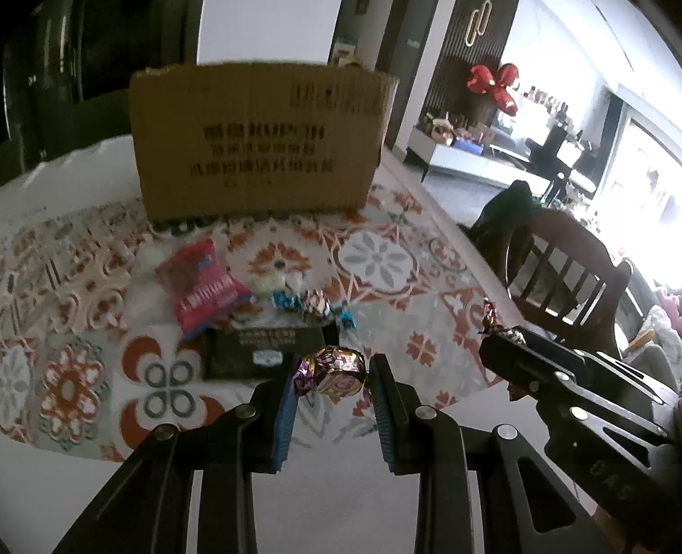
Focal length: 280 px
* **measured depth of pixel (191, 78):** 5.7 inches.
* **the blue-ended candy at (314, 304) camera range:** 7.4 inches.
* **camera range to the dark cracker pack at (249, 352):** 6.4 inches.
